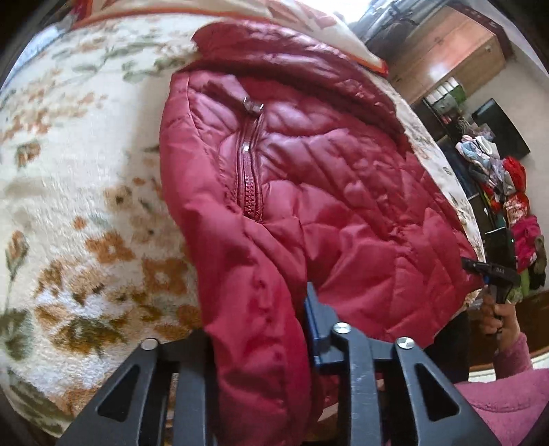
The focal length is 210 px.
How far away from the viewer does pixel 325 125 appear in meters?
0.213

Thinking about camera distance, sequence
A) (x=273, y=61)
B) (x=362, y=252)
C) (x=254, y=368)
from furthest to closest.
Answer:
(x=273, y=61)
(x=362, y=252)
(x=254, y=368)

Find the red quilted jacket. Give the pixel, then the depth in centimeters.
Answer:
(336, 192), 17.3 centimeters

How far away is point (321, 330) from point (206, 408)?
52mm

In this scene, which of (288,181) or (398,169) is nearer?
(288,181)

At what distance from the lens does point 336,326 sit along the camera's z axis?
0.076m

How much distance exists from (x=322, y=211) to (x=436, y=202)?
0.203 m

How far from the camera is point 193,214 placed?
9.0 cm

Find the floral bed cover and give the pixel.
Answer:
[79,192]

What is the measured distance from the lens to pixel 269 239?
100 millimetres

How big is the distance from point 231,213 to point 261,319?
50mm

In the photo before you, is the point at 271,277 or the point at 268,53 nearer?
the point at 271,277

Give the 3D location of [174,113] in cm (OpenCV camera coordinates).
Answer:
(-7.8, -9.0, 13.2)

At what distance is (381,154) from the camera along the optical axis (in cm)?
23.1

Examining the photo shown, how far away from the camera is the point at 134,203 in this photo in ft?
0.416

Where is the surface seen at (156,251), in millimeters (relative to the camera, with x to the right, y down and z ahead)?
(-77, 13, 123)

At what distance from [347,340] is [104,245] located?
0.146 meters

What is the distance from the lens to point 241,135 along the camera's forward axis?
16.0 centimetres

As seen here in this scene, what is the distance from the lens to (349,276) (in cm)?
13.5
